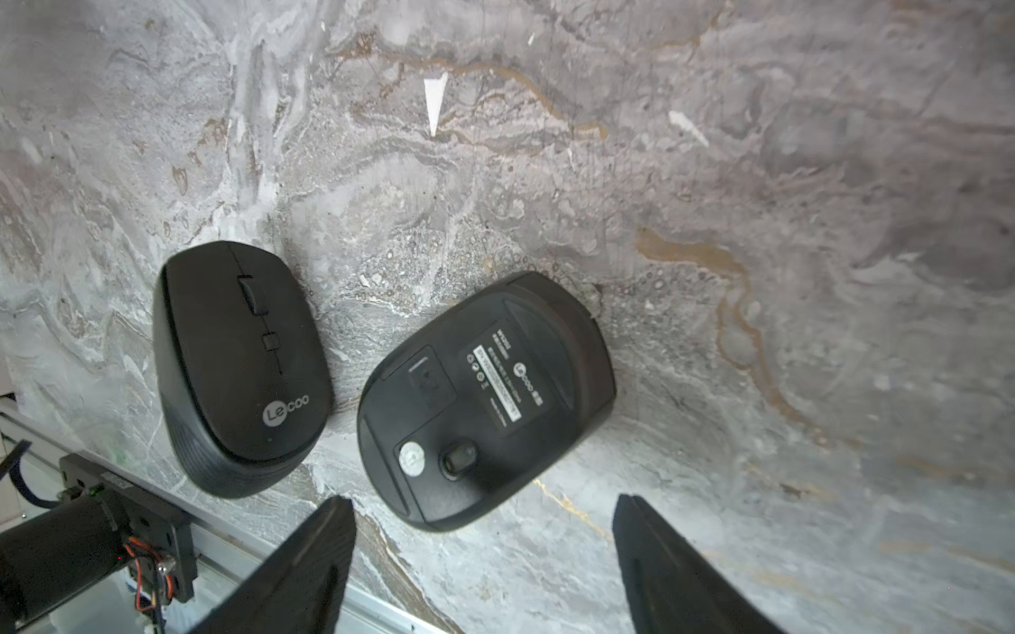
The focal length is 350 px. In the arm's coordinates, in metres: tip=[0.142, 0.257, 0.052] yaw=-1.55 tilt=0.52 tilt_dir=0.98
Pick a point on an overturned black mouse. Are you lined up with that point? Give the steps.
Overturned black mouse: at (486, 400)
Going straight down, the gripper lands at: (506, 488)
Offset right in the image ≈ -0.008 m
Offset up in the image ≈ 0.023 m
Image right, in the arm's axes = (cos(yaw), sin(yaw)) = (cos(-1.55), sin(-1.55)) = (0.021, -1.000)
Image up, in the arm's axes = (-sin(yaw), cos(yaw)) = (1.000, 0.021)
Move = offset right × image right + offset up × image up = -0.008 × (0.021, -1.000) + 0.023 × (1.000, 0.021) = (0.023, 0.008) m
New position = tip + move = (0.142, 0.257) + (0.023, 0.008) = (0.165, 0.265) m
Length of the move = √(0.023² + 0.008²) = 0.024 m
Lined up (within 0.02 m)? 0.024 ≥ 0.02, so no
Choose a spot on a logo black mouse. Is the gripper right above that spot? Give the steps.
Logo black mouse: at (242, 369)
Going straight down, the gripper lands at: (506, 488)
Offset right in the image ≈ -0.104 m
Offset up in the image ≈ 0.022 m
Image right, in the arm's axes = (cos(yaw), sin(yaw)) = (cos(-1.55), sin(-1.55)) = (0.021, -1.000)
Image up, in the arm's axes = (-sin(yaw), cos(yaw)) = (1.000, 0.021)
Move = offset right × image right + offset up × image up = -0.104 × (0.021, -1.000) + 0.022 × (1.000, 0.021) = (0.020, 0.104) m
New position = tip + move = (0.142, 0.257) + (0.020, 0.104) = (0.162, 0.361) m
Length of the move = √(0.020² + 0.104²) = 0.106 m
Lined up (within 0.02 m)? 0.106 ≥ 0.02, so no
